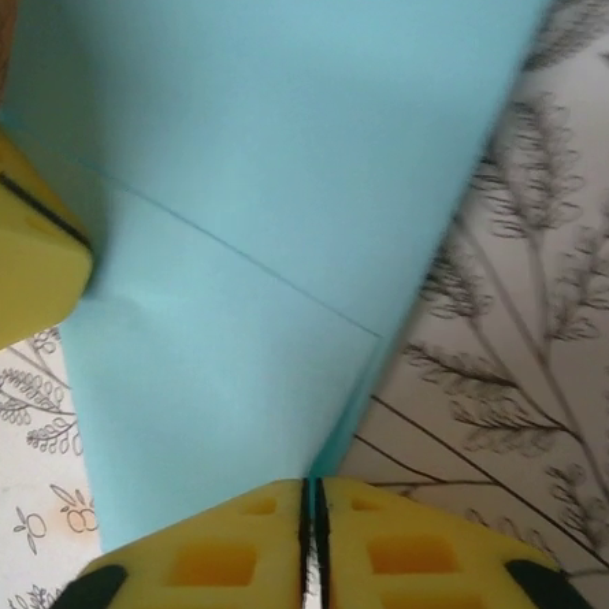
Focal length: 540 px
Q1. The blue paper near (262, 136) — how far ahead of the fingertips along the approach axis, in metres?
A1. roughly 0.026m

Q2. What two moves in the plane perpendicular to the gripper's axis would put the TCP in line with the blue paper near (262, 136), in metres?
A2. left by 0.009m; up by 0.058m

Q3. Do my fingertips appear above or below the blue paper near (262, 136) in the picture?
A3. below

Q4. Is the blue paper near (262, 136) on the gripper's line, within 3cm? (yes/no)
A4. no

